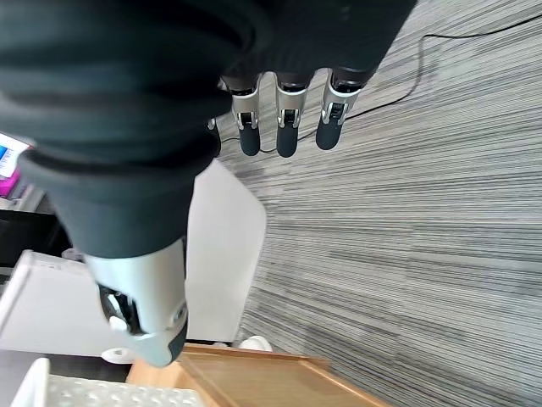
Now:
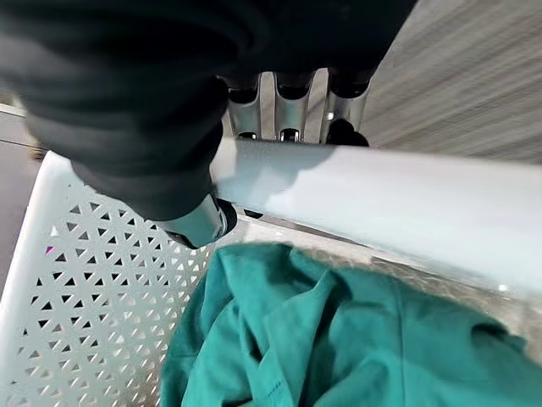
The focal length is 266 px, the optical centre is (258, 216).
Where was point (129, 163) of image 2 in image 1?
on the gripper
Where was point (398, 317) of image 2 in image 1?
out of view
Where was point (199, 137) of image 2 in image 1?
on the gripper
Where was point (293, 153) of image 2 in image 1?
moved
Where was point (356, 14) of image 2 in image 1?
on the gripper
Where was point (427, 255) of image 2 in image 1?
moved
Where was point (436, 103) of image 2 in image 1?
[439, 151]
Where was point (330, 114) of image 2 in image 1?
moved
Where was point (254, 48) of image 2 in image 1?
on the gripper
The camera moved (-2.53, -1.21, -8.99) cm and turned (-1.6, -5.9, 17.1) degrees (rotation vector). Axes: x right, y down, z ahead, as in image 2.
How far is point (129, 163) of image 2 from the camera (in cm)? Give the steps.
Same point in image 1: it moves with the camera, so can't triangulate
Estimated depth ≈ 5.7 cm
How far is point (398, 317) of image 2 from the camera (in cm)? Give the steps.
Same point in image 1: out of view, so can't triangulate
Estimated depth ≈ 13.6 cm
